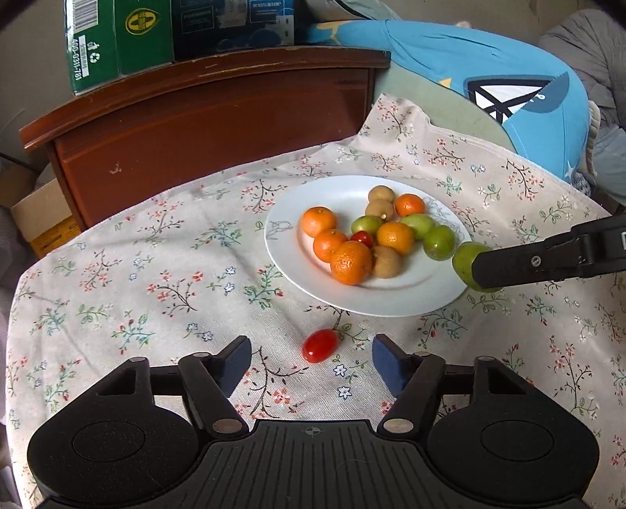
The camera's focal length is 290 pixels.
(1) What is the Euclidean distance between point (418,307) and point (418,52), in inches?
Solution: 13.6 in
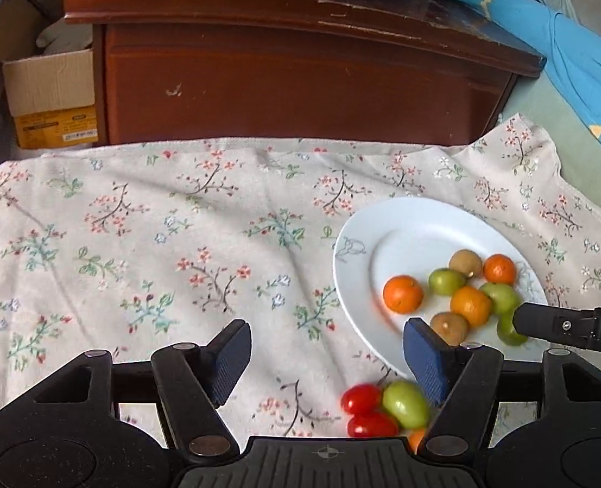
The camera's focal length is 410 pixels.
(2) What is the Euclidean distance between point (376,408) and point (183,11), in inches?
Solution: 12.1 in
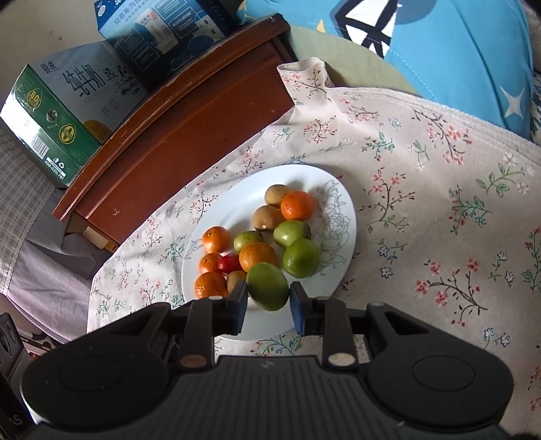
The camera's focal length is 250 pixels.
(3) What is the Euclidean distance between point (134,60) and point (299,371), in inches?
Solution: 25.6 in
